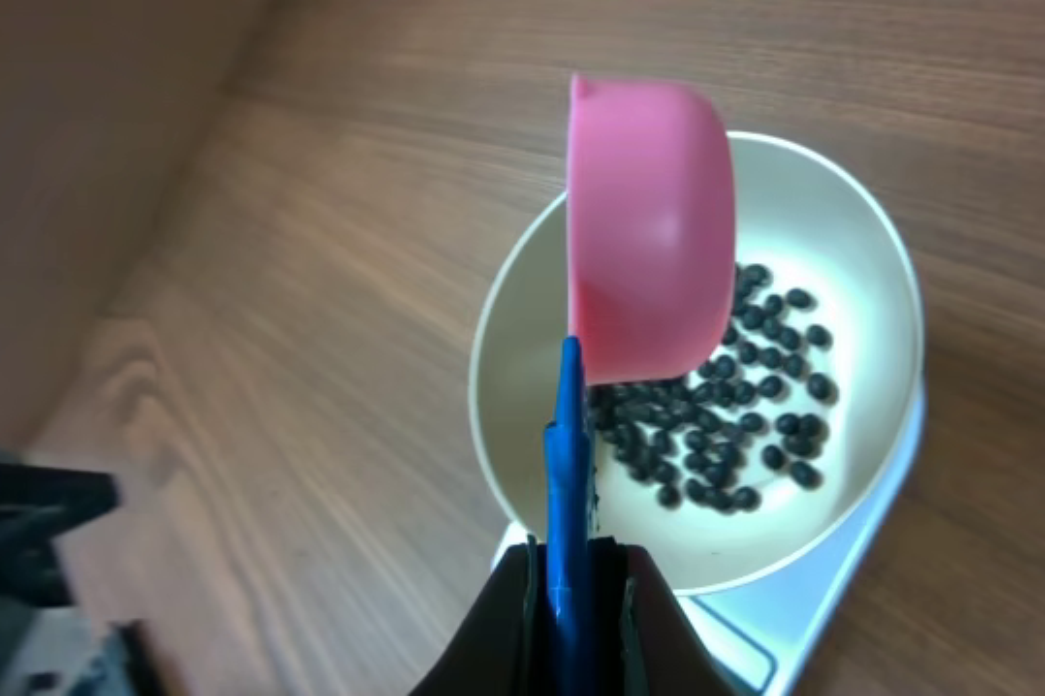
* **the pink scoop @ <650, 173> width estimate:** 0.034 metres
